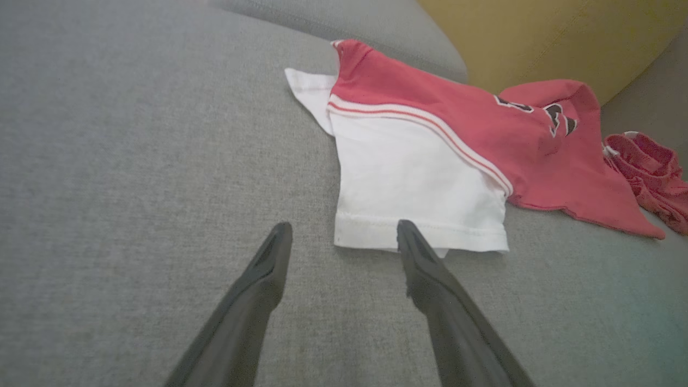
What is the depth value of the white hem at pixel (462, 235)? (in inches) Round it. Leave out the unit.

6

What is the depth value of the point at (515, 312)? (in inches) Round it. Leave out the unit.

6

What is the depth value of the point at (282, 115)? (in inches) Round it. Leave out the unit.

7

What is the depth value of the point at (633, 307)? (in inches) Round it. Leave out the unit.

8

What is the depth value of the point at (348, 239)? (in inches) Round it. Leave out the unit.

5

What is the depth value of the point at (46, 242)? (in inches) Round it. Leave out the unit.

4

